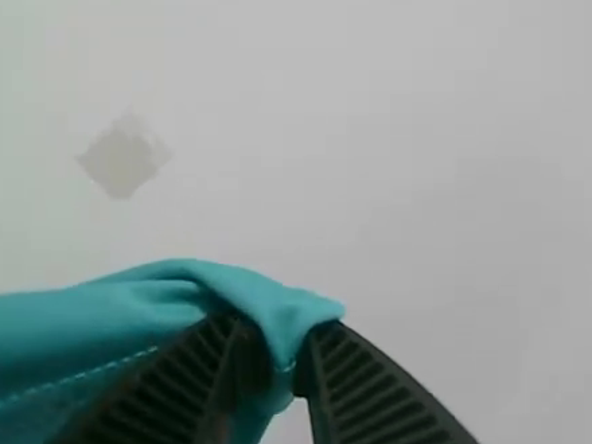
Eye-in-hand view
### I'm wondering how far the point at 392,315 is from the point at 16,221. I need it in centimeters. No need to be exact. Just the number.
21

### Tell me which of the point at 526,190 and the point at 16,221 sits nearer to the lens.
point at 16,221

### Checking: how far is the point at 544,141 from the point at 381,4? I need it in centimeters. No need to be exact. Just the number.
13

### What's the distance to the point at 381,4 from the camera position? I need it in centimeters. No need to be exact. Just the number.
35

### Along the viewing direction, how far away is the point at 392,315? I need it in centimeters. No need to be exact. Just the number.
35

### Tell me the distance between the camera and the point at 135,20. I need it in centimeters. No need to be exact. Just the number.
32

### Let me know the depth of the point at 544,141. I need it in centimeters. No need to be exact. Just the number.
37

